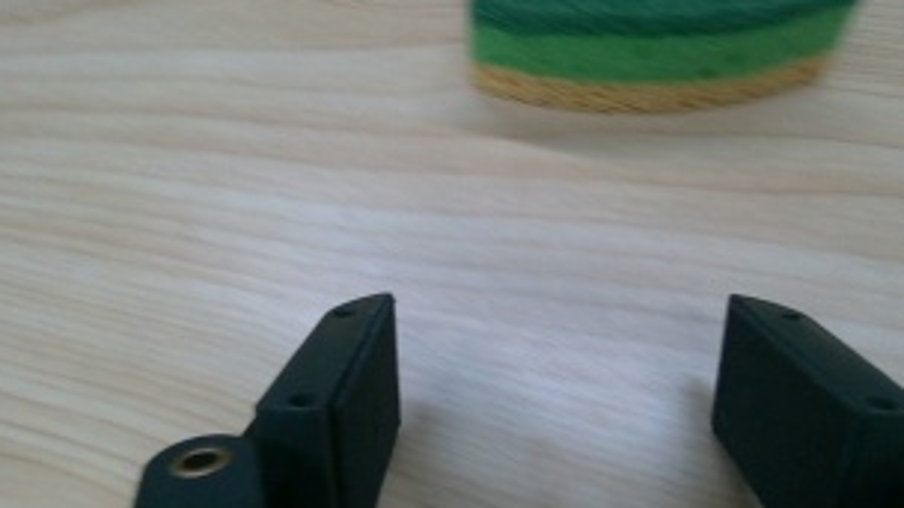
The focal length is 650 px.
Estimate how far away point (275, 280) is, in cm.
12.8
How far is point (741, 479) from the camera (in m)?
0.108
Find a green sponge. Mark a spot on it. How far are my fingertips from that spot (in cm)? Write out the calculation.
Where the fingertips would meet: at (555, 370), depth ~ 11.2 cm
Green sponge: at (599, 37), depth ~ 12.5 cm
Forward = object depth - fingertip depth = 12.5 - 11.2 = 1.3 cm
Right of the fingertips ~ 1.0 cm
Down from the fingertips ~ -6.4 cm
Distance = sqrt(forward**2 + right**2 + down**2) = sqrt(1.3**2 + 1.0**2 + (-6.4)**2) = 6.6 cm
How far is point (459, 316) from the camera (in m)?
0.123
